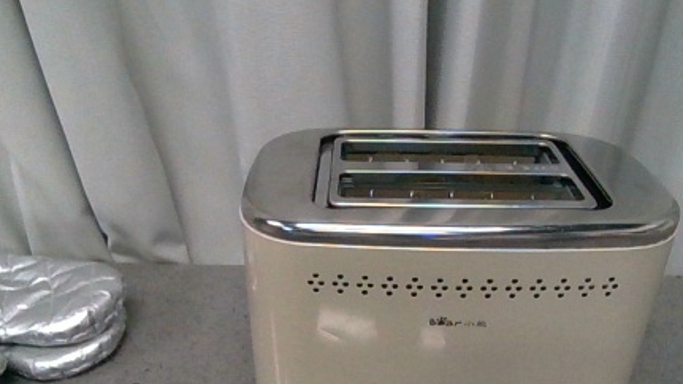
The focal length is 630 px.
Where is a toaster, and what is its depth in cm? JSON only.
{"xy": [454, 332], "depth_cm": 36.2}
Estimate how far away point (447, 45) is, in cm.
54.4
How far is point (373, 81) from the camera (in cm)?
56.5
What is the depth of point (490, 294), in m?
0.348
